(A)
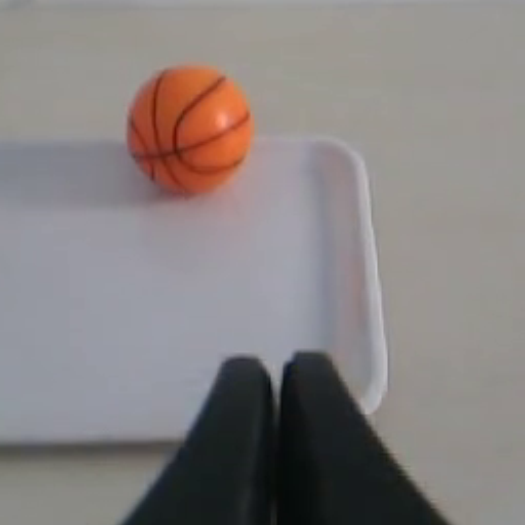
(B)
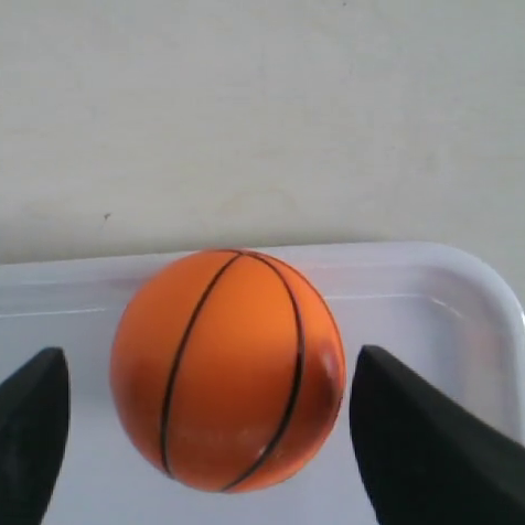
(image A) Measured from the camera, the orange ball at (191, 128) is 17.9 inches away.
